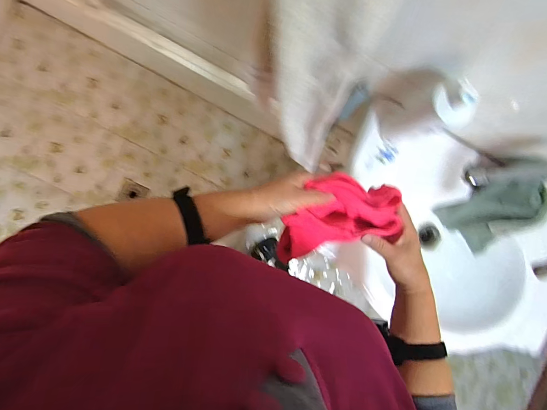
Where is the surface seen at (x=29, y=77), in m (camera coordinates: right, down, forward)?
(-0.939, -0.495, 1.261)

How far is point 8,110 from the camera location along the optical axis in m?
1.249

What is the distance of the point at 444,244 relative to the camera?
81.1cm

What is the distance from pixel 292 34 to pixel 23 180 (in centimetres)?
141.5

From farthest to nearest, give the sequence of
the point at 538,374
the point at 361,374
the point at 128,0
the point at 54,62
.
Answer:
1. the point at 538,374
2. the point at 54,62
3. the point at 128,0
4. the point at 361,374

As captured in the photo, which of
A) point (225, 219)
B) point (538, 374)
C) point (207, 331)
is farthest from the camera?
point (538, 374)

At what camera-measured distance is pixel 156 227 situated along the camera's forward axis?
35.2 cm

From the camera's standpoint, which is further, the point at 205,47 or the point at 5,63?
the point at 5,63

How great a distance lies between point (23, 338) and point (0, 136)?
4.808 ft

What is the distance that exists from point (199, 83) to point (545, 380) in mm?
2211

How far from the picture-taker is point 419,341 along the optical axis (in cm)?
40.3

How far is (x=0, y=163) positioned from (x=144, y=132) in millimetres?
535

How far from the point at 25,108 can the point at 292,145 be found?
1321mm

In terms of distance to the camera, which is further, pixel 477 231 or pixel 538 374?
pixel 538 374

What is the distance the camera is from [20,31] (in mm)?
1304

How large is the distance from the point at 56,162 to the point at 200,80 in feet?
2.158

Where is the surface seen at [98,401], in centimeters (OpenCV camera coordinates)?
(-8.2, 9.3, 15.1)

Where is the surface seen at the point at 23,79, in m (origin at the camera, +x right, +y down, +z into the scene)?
(-0.968, -0.492, 1.273)

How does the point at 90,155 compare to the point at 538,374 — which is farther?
the point at 538,374

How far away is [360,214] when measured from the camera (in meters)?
0.440

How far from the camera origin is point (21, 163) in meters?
1.271

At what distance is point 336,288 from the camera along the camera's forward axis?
4.547ft

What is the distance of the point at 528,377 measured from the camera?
1428 mm
